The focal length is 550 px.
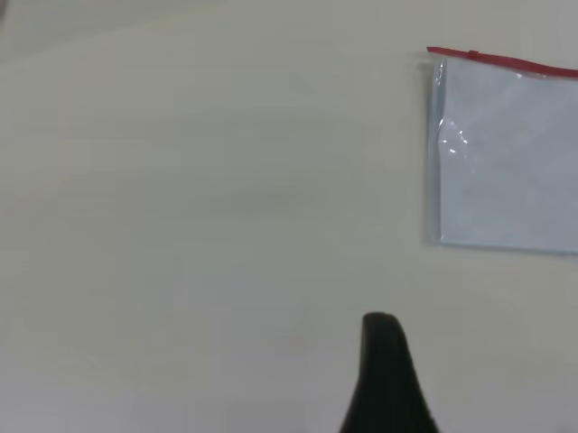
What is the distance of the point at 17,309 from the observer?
20.34 inches

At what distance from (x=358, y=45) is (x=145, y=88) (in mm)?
252

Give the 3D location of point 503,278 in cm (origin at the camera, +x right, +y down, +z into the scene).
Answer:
(20.5, 5.5, 54.9)

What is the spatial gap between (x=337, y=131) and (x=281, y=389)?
0.922 feet

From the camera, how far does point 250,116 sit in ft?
2.01

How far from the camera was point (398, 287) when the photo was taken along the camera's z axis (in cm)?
54.0

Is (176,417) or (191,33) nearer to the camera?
(176,417)

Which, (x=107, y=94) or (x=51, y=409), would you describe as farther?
(x=107, y=94)

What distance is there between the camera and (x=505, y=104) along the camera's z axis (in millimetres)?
620

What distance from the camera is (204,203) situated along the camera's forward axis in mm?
568

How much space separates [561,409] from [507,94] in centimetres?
33.6

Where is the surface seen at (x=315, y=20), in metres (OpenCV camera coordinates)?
(0.025, -0.246, 0.673)

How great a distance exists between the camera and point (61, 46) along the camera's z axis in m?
0.64

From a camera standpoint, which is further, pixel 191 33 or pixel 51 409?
pixel 191 33

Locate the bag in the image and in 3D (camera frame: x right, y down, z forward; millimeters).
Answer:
(510, 153), at (231, -74, 597)

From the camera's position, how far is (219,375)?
1.637ft

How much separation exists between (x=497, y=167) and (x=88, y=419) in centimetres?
46.6

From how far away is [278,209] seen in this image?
0.57m
